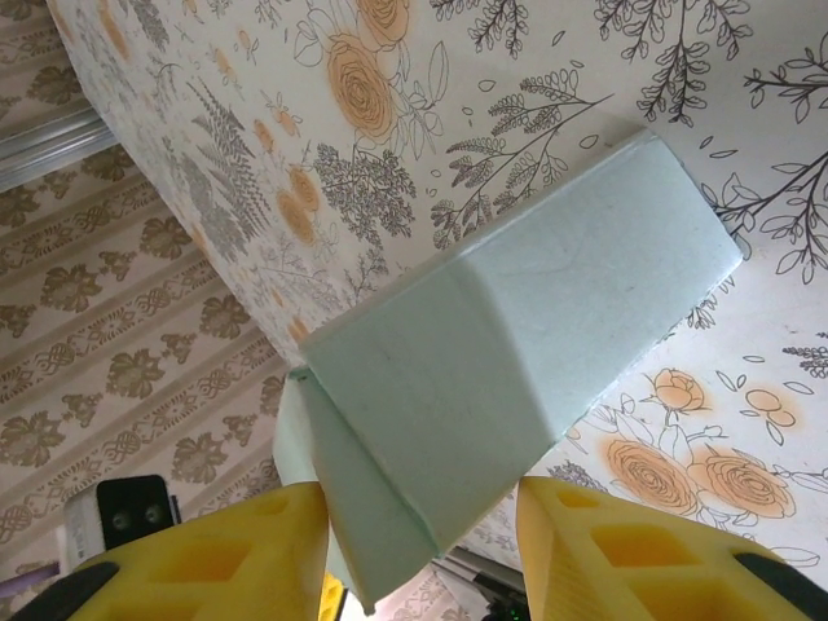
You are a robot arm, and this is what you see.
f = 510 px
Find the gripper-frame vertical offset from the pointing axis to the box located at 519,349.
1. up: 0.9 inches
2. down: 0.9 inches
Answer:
1. up: 0.9 inches
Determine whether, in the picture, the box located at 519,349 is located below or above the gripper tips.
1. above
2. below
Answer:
1. above
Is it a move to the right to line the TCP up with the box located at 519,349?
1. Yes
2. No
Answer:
1. Yes
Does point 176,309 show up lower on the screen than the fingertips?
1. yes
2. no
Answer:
2. no
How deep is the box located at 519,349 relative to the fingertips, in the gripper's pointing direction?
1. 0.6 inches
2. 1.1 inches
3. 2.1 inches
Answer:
1. 0.6 inches
